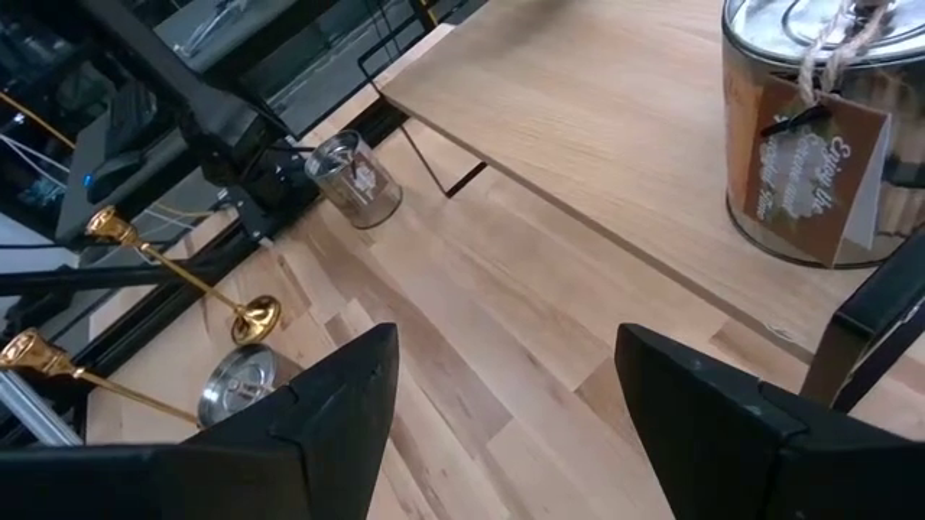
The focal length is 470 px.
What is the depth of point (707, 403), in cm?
7.3
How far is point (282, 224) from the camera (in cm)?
64.7
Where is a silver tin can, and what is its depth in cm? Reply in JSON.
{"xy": [255, 369], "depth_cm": 36.9}
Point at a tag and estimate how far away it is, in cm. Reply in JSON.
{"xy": [817, 161], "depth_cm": 12.8}
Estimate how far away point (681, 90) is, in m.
0.270
